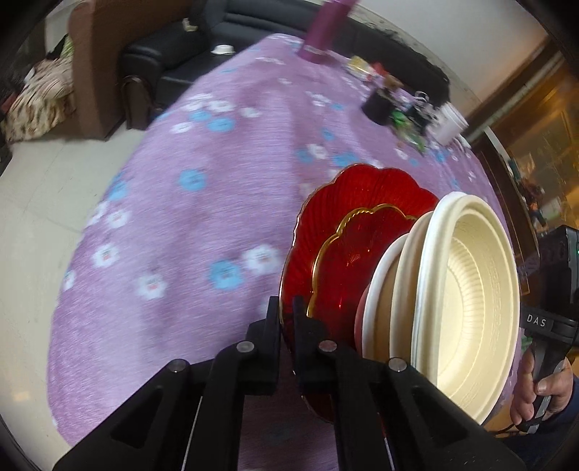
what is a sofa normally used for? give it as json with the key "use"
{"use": "sitting"}
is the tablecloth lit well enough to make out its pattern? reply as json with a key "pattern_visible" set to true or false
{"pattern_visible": true}
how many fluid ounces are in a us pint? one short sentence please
a us pint has 16 us fluid ounces.
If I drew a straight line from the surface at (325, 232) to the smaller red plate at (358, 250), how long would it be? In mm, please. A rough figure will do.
31 mm
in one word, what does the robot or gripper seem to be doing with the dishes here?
stacking
